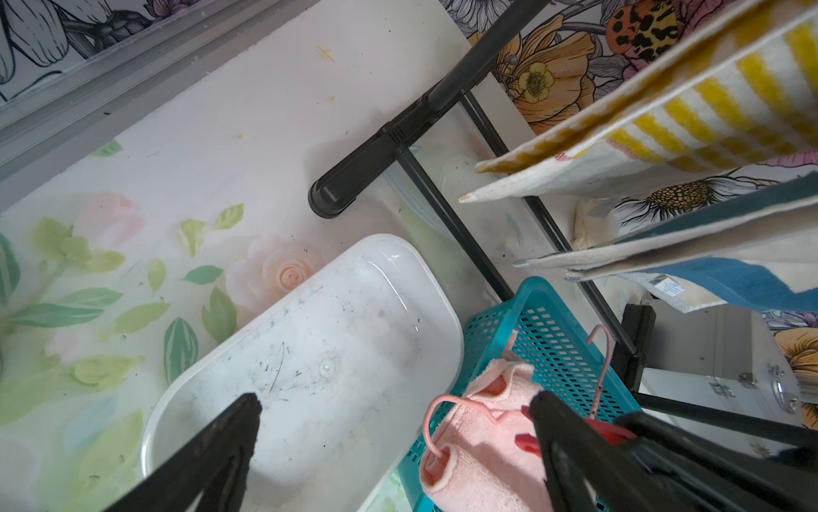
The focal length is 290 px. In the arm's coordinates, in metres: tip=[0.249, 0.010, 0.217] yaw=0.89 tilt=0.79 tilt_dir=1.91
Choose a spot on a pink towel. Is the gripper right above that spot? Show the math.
Pink towel: pixel (490, 477)
Spot straight below the gripper: (297, 341)
Error right in the picture ≈ 0.127 m
Error up in the picture ≈ -0.089 m
Picture right, in the arm's axes = (cos(yaw), sin(yaw)) = (cos(0.89), sin(0.89)) = (0.629, 0.777)
Picture up, in the arm's axes = (-sin(yaw), cos(yaw)) = (-0.777, 0.629)
Move = error right * picture right + error up * picture up = 0.127 * (0.629, 0.777) + (-0.089) * (-0.777, 0.629) = (0.149, 0.043) m
Goal = tip + move = (0.249, 0.010) + (0.149, 0.043) = (0.398, 0.053) m
Distance to move = sqrt(0.149^2 + 0.043^2) = 0.155 m
Lined up (within 0.02 m)? 0.155 >= 0.02, so no
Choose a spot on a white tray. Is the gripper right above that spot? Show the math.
White tray: pixel (350, 354)
Spot straight below the gripper: (297, 341)
Error right in the picture ≈ 0.054 m
Error up in the picture ≈ -0.016 m
Picture right, in the arm's axes = (cos(yaw), sin(yaw)) = (cos(0.89), sin(0.89)) = (0.629, 0.777)
Picture up, in the arm's axes = (-sin(yaw), cos(yaw)) = (-0.777, 0.629)
Move = error right * picture right + error up * picture up = 0.054 * (0.629, 0.777) + (-0.016) * (-0.777, 0.629) = (0.046, 0.032) m
Goal = tip + move = (0.249, 0.010) + (0.046, 0.032) = (0.295, 0.042) m
Distance to move = sqrt(0.046^2 + 0.032^2) = 0.056 m
Lined up (within 0.02 m)? 0.056 >= 0.02, so no
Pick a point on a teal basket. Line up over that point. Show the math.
Teal basket: pixel (566, 359)
Spot straight below the gripper: (297, 341)
Error right in the picture ≈ 0.316 m
Error up in the picture ≈ -0.032 m
Picture right, in the arm's axes = (cos(yaw), sin(yaw)) = (cos(0.89), sin(0.89)) = (0.629, 0.777)
Picture up, in the arm's axes = (-sin(yaw), cos(yaw)) = (-0.777, 0.629)
Move = error right * picture right + error up * picture up = 0.316 * (0.629, 0.777) + (-0.032) * (-0.777, 0.629) = (0.224, 0.225) m
Goal = tip + move = (0.249, 0.010) + (0.224, 0.225) = (0.473, 0.235) m
Distance to move = sqrt(0.224^2 + 0.225^2) = 0.317 m
Lined up to begin with (within 0.02 m)? 0.317 >= 0.02, so no
